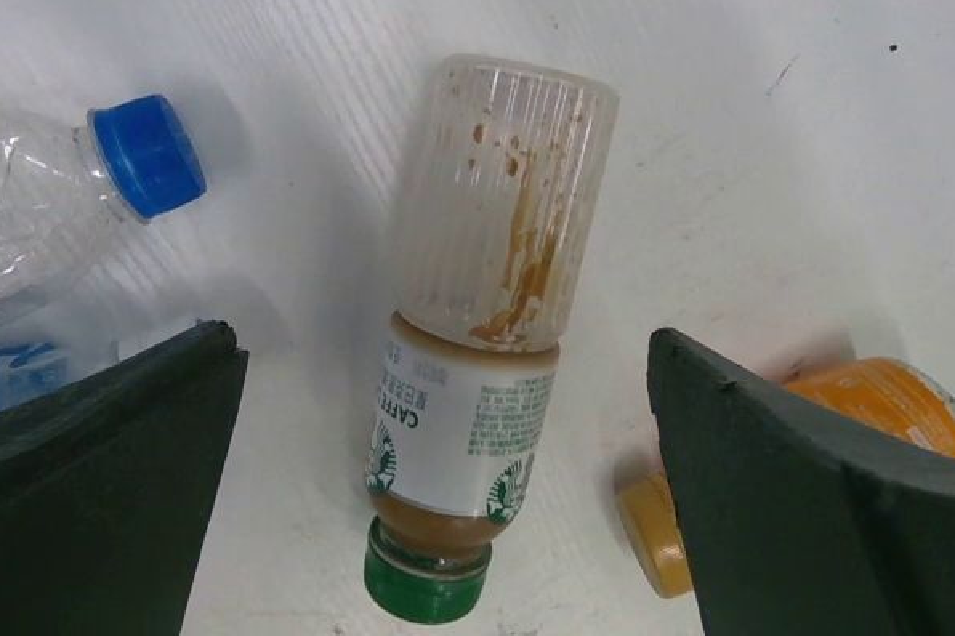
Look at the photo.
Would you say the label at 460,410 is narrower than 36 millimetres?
no

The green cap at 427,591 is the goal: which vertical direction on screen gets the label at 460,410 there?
down

